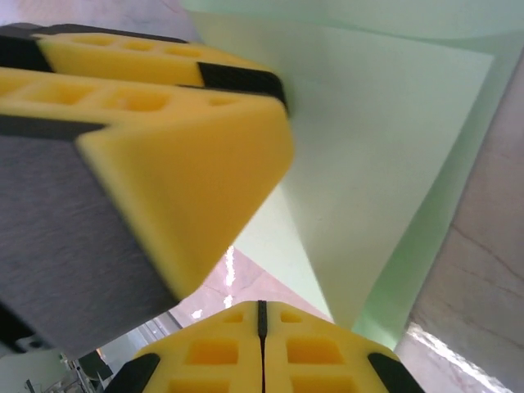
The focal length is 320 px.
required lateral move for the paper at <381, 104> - right
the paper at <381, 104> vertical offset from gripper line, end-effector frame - up 5.9 centimetres
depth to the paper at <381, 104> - 7.3 centimetres
